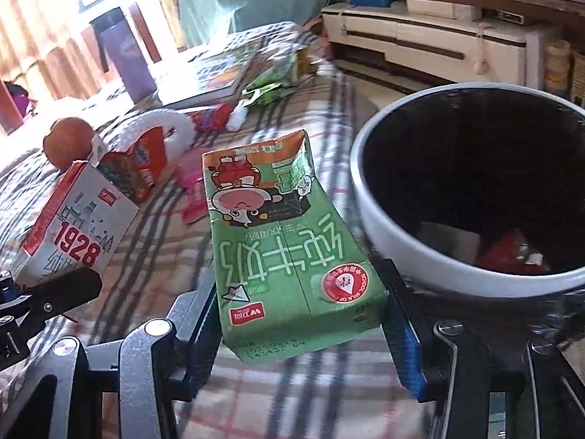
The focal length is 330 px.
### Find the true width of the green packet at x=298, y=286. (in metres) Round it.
0.04

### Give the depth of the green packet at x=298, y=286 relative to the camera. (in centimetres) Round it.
9

